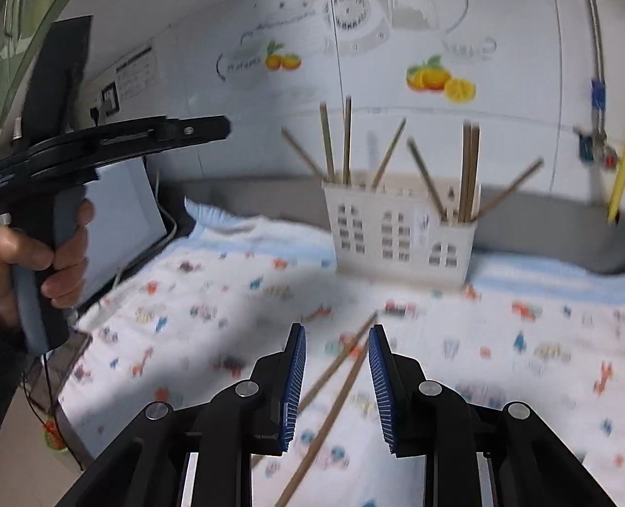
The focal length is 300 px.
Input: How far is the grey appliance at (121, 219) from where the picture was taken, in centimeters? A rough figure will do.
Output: I'd say 53 cm.
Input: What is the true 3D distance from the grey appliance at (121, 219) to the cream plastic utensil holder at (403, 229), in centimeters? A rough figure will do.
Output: Estimated: 54 cm.
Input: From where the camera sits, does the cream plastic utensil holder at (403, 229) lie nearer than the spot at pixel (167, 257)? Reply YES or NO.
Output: YES.
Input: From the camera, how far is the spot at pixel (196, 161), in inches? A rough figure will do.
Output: That's 24 in.
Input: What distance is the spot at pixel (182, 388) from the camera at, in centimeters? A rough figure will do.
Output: 30 cm.
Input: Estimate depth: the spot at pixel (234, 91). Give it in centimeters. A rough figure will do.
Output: It's 47 cm away.
